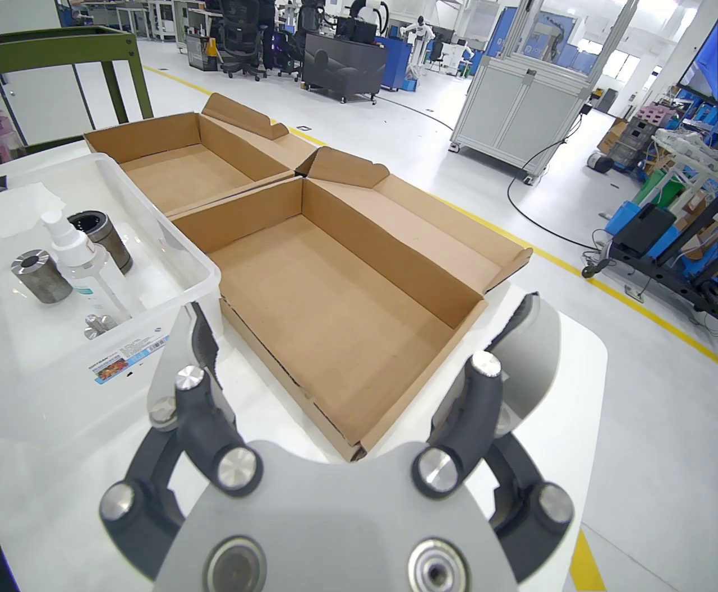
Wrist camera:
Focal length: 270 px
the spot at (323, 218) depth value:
0.45 meters
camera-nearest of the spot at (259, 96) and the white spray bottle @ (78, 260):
the white spray bottle @ (78, 260)
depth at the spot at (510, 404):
0.08 meters
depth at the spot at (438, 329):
0.36 meters
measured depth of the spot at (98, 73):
2.89 meters
